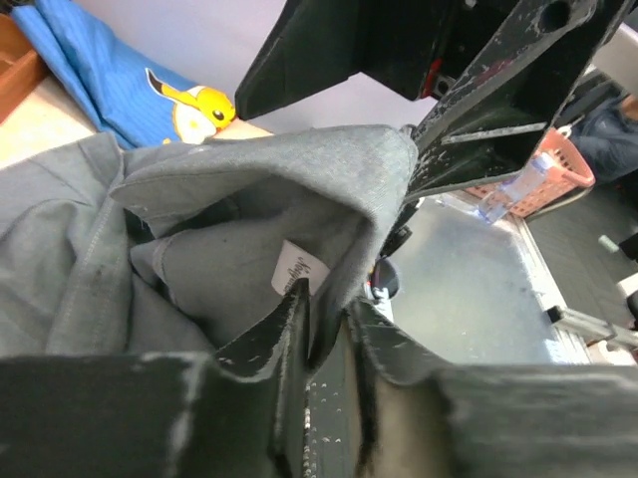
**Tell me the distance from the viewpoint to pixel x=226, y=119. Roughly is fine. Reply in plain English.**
That's 612 mm.

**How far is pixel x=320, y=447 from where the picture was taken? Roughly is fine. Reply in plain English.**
About 384 mm.

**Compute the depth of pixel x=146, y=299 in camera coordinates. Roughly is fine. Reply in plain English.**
Roughly 262 mm.

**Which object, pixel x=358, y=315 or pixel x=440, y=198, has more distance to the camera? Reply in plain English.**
Pixel x=440, y=198, it's more distant.

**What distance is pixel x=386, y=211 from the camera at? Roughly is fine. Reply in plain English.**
I'd say 108 mm.

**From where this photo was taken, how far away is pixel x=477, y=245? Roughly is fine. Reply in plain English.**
Roughly 791 mm.

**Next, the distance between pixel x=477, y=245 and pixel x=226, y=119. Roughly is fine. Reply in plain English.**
Estimated: 538 mm.

